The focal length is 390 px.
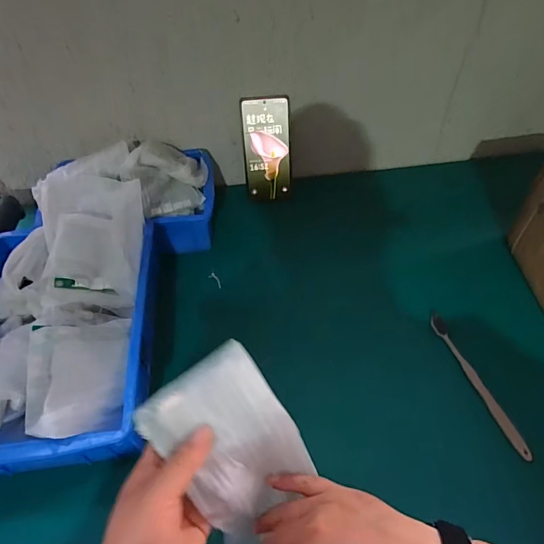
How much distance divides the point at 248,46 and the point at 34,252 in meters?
0.384

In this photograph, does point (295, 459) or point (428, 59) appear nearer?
point (295, 459)

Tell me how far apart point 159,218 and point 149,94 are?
193 mm

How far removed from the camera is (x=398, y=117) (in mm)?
650

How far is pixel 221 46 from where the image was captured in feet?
1.721

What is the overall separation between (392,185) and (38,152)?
584mm

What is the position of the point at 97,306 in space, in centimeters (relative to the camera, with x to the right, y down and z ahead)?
(-19.4, 3.8, 43.1)

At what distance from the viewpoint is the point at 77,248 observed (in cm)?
42.9

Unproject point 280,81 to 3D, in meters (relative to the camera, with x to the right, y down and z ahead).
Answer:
(0.012, -0.281, 0.572)

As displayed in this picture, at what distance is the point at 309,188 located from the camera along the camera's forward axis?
2.251ft

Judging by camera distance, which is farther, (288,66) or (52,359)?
(288,66)

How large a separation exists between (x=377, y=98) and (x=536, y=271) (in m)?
0.350

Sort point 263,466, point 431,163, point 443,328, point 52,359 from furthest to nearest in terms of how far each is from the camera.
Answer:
point 431,163
point 443,328
point 52,359
point 263,466

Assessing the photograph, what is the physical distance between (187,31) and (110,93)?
0.147 metres

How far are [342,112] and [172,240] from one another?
13.50 inches

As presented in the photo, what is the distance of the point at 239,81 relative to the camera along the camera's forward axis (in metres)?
0.561

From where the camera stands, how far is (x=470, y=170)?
0.699 metres

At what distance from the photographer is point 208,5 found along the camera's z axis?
19.21 inches

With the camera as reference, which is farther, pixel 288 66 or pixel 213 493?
pixel 288 66

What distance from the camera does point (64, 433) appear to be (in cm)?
32.8

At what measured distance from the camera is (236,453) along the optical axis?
0.289 metres

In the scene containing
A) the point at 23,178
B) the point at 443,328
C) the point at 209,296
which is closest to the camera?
the point at 443,328

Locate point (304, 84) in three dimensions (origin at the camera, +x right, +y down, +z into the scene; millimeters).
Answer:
(50, -283, 585)
